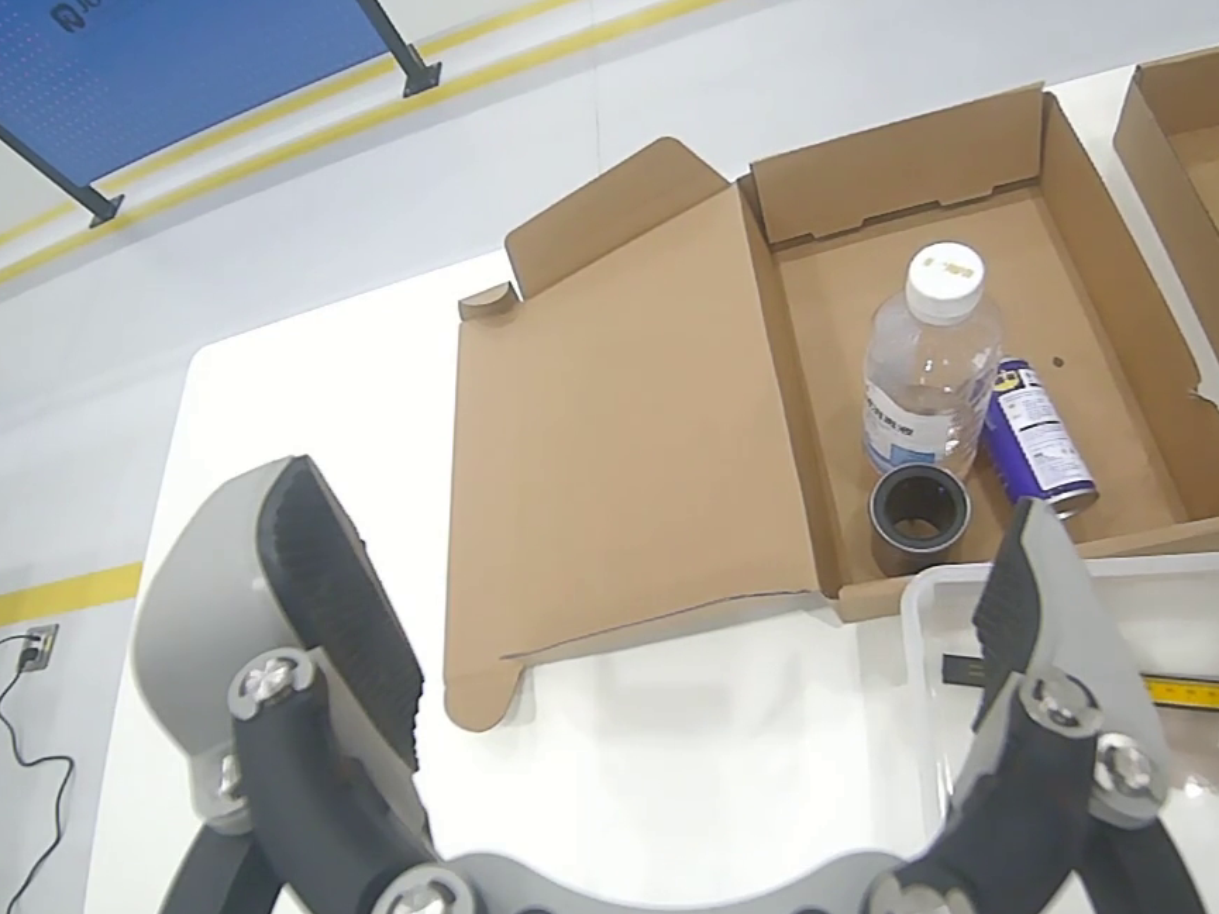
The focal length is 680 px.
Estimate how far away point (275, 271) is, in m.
2.112
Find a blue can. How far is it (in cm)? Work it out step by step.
Location: (1037, 433)
Edges: (990, 461), (1062, 422)
Size in pixels = √((1062 - 990)² + (461 - 422)²) = 82 px
True size ≈ 4.4 cm
Distance from the camera = focal length × true size / size in pixels = 680 × 4.4 / 82 = 36.5 cm
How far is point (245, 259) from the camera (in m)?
2.187
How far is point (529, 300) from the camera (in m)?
0.566
